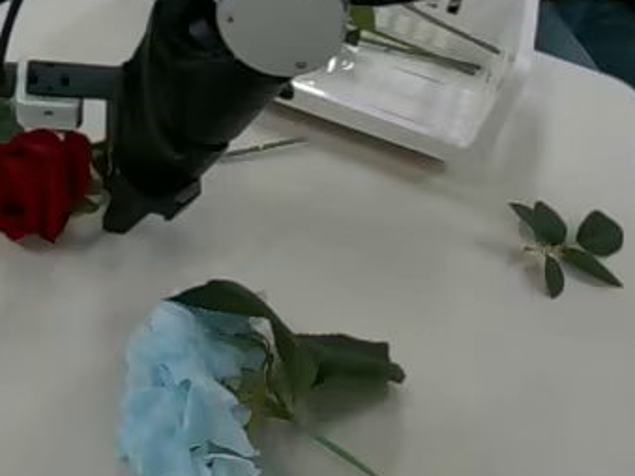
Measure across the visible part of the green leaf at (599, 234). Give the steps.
Real size ≈ 3.8 cm
Edges: (584, 224), (619, 248)
Apparent size = sqrt((619 - 584)^2 + (248 - 224)^2) = 42 px
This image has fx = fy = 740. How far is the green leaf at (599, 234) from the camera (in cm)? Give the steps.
Distance from the camera = focal length * real size / apparent size = 740 * 3.8 / 42 = 67.0 cm
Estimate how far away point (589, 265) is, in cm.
64.8
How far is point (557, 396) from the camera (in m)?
0.531
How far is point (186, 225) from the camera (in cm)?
59.1
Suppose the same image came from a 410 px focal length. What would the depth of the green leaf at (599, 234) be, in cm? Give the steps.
Distance from the camera = focal length * real size / apparent size = 410 * 3.8 / 42 = 37.1 cm
